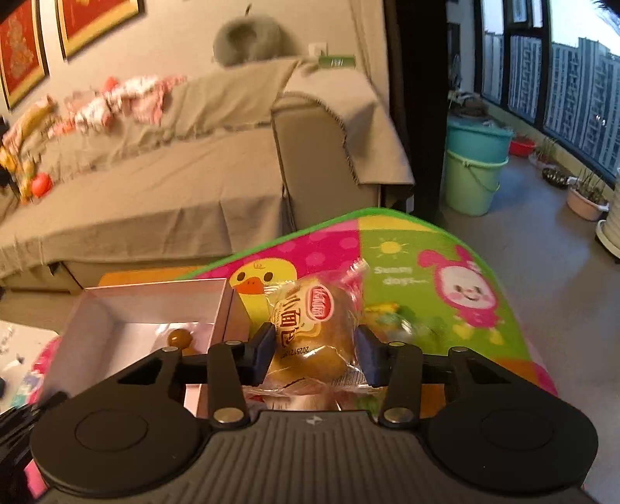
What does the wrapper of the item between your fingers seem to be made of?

It seems to be made of clear plastic film.

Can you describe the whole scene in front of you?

My black gripper is holding a wrapped bread-like snack in clear packaging with red and yellow printing, above a colourful surface with cartoon animals on it. To the left is an open, light-coloured box with a small brown item inside. Behind are a sofa with a beige cover and, to the right, a floor area with buckets and potted plants beside windows.

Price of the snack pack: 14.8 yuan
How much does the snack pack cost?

14.8 yuan

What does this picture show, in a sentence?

It shows my black gripper holding a packaged snack over a colourful cartoon-patterned surface in a living room, with a beige-covered sofa behind.

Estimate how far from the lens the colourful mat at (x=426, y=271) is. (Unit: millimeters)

310 mm

